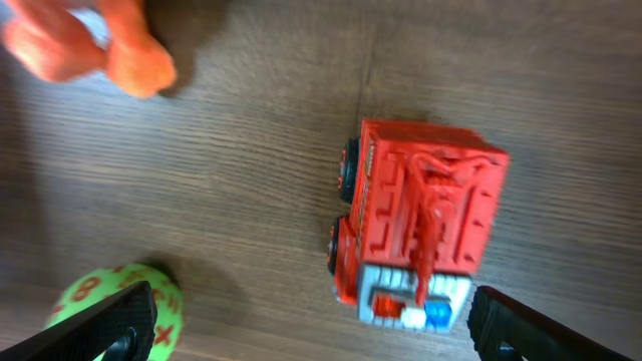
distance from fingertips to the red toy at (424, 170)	53 mm
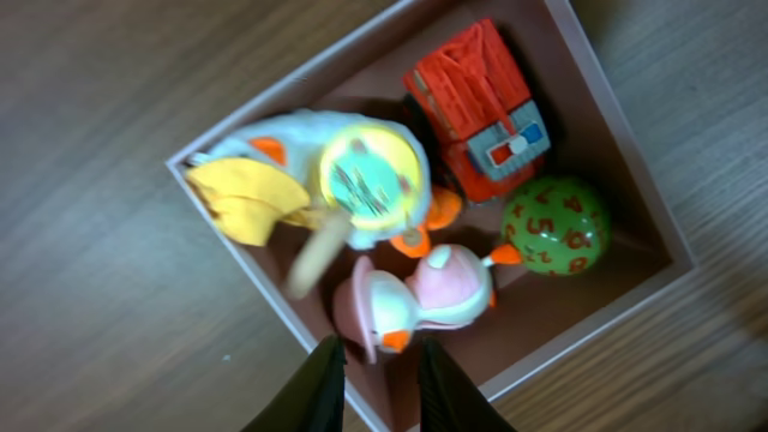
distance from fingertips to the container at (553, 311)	173 mm
